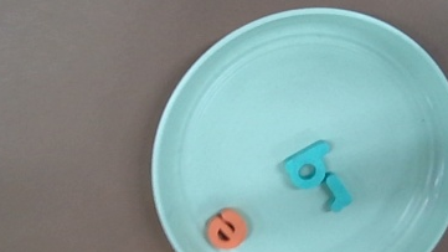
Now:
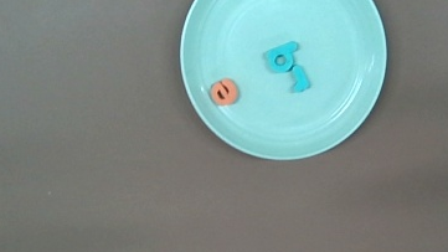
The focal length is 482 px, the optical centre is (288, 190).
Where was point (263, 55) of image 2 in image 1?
[280, 166]
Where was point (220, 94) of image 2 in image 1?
[222, 235]
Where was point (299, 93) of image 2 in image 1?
[336, 213]
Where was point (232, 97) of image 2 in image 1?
[240, 235]
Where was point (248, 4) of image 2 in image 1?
[250, 95]
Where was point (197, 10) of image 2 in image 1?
[173, 118]
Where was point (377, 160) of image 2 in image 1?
out of view
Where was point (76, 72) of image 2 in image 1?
out of view
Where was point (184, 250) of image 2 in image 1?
out of view
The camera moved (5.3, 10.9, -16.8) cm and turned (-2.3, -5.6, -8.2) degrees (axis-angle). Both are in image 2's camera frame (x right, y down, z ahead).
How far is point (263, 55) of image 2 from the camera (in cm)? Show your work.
Match in image 1: (280, 166)
Lens distortion: small
With the camera's turn undone = (280, 166) rotated by (2.3, 5.6, 8.2) degrees = (332, 149)
Disparity in y = 149 − 55 = 94 px
Pixels from centre = 149 − 190 = -41 px
Depth = (focal length × move down − pixels from centre × move ahead) ÷ disparity = (482 × 10.9 − (-41) × (-16.8)) ÷ 94 = (5253.8 − 688.8) ÷ 94 = 4565 ÷ 94 = 48.6 cm
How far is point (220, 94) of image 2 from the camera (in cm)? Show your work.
Match in image 1: (222, 235)
Lens distortion: small
With the camera's turn undone = (222, 235) rotated by (2.3, 5.6, 8.2) degrees = (265, 209)
Disparity in y = 209 − 94 = 115 px
Pixels from centre = 209 − 190 = 19 px
Depth = (focal length × move down − pixels from centre × move ahead) ÷ disparity = (482 × 10.9 − 19 × (-16.8)) ÷ 115 = (5253.8 − (-319.2)) ÷ 115 = 5573 ÷ 115 = 48.5 cm
